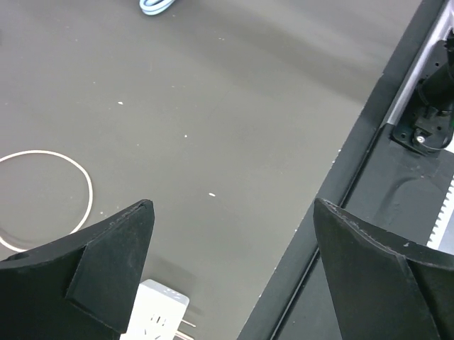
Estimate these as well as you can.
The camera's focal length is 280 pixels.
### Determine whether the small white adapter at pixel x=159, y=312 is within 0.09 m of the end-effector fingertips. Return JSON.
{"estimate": false}

